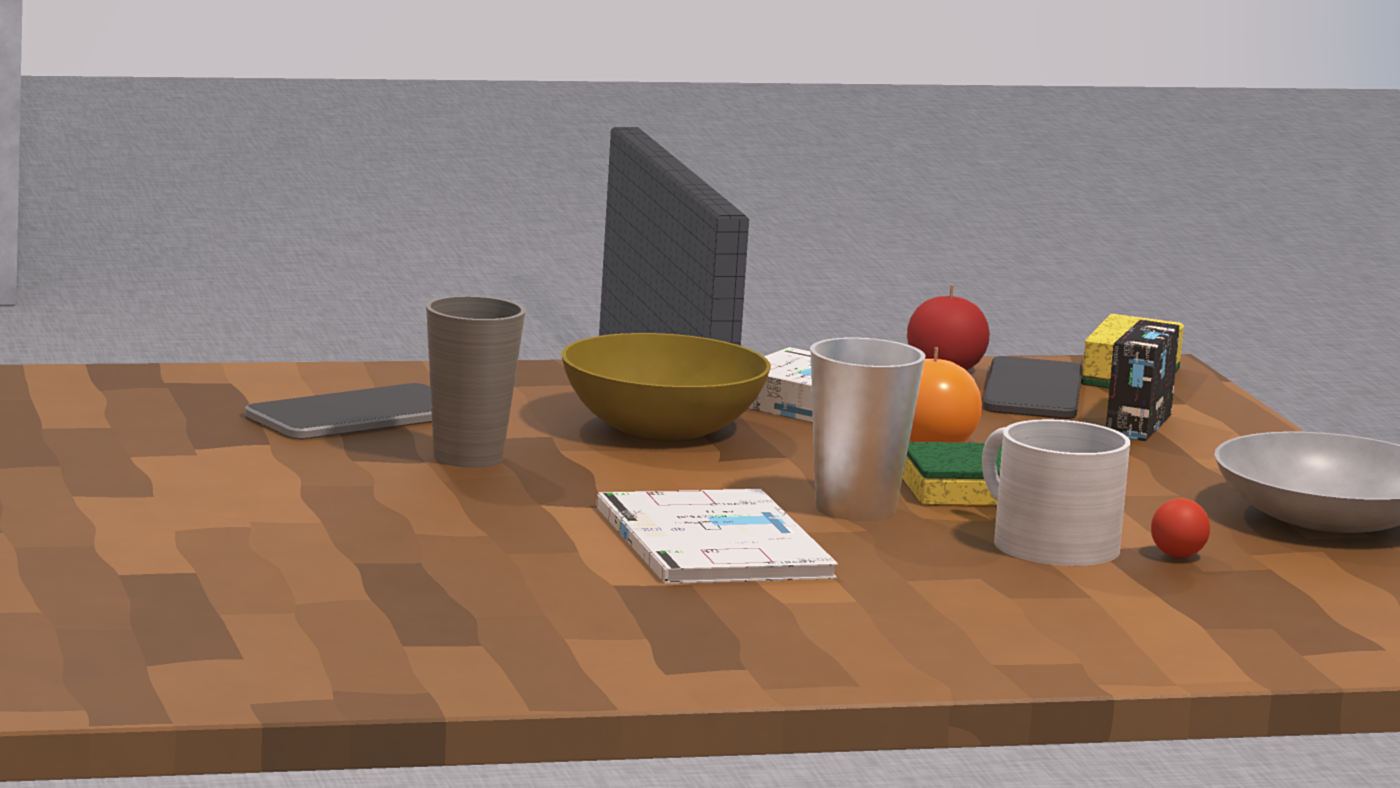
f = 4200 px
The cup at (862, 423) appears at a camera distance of 2.84 m.
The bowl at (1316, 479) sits 3.00 m from the camera.
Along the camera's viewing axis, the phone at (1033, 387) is 3.21 m out.
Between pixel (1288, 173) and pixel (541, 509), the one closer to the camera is pixel (541, 509).
